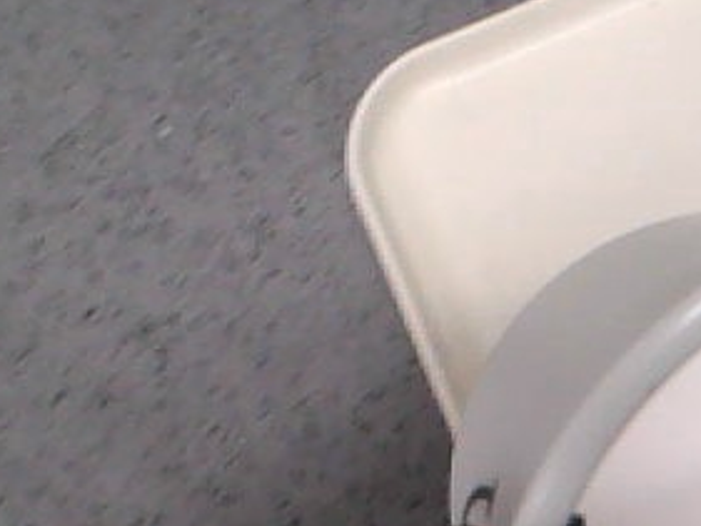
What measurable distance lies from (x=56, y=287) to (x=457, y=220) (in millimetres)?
118

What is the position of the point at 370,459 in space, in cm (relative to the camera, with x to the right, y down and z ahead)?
(0.5, 5.4, 33.8)

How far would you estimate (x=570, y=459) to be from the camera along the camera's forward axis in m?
0.106

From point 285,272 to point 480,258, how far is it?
57 millimetres

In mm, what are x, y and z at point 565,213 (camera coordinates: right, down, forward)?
(62, -15, 351)

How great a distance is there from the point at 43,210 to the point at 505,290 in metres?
0.139

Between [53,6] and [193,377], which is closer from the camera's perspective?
[193,377]

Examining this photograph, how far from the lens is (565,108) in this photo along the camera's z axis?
362 mm

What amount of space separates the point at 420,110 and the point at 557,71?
0.043m

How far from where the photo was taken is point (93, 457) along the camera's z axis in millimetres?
350

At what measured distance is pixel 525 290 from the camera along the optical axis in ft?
1.132

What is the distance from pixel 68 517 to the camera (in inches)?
13.59

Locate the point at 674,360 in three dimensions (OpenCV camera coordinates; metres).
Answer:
(0.028, 0.008, 0.104)

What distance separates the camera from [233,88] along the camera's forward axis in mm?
385

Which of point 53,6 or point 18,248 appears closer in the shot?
point 18,248

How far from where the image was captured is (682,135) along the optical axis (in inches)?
13.91

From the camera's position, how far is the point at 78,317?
1.199ft

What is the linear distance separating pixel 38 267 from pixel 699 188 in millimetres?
194

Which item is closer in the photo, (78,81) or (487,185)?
(487,185)

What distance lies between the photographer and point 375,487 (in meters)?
0.335

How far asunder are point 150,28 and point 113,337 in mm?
100
